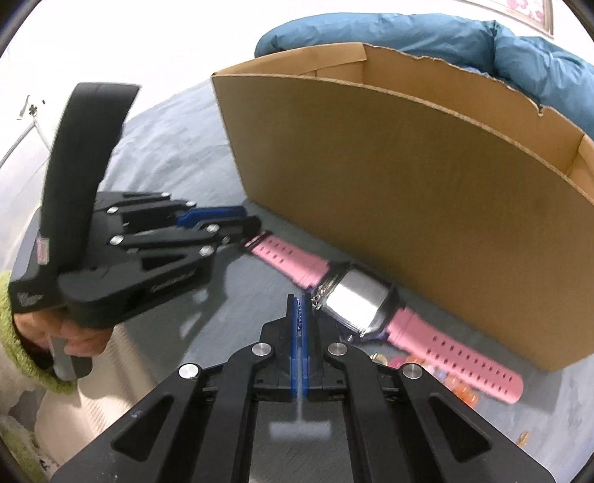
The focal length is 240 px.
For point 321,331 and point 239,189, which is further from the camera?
point 239,189

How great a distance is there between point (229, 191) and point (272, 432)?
19.4cm

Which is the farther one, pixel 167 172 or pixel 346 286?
pixel 167 172

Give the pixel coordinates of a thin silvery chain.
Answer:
[322,292]

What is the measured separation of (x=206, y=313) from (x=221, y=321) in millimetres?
12

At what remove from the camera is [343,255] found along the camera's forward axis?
0.162 metres

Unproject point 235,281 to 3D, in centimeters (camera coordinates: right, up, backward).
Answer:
(-4.2, -2.7, -15.8)

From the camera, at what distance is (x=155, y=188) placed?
22.5 centimetres

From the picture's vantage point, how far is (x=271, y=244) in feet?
0.556

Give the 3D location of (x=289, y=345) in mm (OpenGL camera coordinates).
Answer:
(-3, -39, -84)

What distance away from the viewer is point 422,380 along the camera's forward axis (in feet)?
0.195

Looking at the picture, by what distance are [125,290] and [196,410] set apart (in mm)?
64

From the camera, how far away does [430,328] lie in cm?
11.9

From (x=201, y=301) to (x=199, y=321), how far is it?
15 mm

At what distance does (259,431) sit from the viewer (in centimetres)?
9.9

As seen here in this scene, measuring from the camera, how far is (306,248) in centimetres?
16.9

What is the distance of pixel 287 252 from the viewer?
0.164 m

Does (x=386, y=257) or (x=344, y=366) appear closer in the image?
(x=344, y=366)
